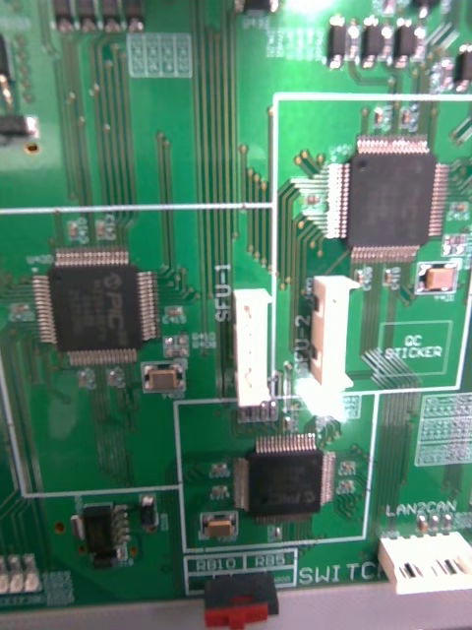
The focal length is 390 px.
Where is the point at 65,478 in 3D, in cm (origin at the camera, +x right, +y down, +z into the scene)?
(-2.2, 2.1, 5.0)

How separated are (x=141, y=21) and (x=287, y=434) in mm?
50

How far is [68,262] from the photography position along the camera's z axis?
0.043 metres

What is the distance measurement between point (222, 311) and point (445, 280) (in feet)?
0.090

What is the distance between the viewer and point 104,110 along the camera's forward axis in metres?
0.040

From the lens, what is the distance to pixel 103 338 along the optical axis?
4.5 cm

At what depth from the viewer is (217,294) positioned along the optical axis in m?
0.046

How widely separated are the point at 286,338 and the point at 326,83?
0.093ft

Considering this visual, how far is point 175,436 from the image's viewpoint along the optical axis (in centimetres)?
5.0

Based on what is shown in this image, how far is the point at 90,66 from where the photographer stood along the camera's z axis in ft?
0.127

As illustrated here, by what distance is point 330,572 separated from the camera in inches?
2.28

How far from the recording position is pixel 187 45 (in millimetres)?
39

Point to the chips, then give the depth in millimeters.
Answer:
[394,202], 43 millimeters

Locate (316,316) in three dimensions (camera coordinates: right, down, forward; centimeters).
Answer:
(1.0, 0.0, 4.6)
